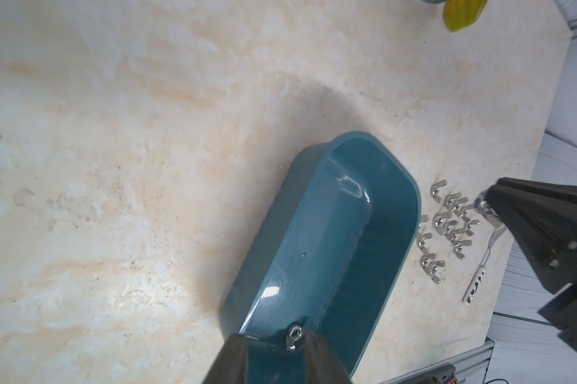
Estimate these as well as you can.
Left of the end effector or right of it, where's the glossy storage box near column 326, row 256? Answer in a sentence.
Relative to my fingers, the glossy storage box near column 326, row 256 is on my right.
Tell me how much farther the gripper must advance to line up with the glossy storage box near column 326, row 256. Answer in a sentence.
The gripper's remaining advance to be level with the glossy storage box near column 326, row 256 is 18 cm.
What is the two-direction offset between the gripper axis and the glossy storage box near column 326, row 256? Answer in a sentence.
To line the gripper up with the glossy storage box near column 326, row 256 in its own frame, it should move 7 cm to the right and 11 cm down.
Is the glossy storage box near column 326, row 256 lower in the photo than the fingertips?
No.
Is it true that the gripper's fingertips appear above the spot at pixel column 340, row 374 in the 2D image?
Yes.
